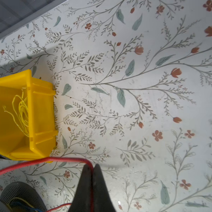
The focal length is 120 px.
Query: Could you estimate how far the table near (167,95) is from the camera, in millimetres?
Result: 219 mm
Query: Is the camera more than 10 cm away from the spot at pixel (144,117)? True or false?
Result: True
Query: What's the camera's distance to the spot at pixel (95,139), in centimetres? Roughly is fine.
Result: 25 cm
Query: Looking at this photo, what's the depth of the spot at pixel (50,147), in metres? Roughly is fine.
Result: 0.25 m
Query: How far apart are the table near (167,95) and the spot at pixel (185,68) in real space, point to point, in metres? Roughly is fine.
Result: 0.05 m
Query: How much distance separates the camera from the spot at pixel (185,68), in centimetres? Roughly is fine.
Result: 21 cm
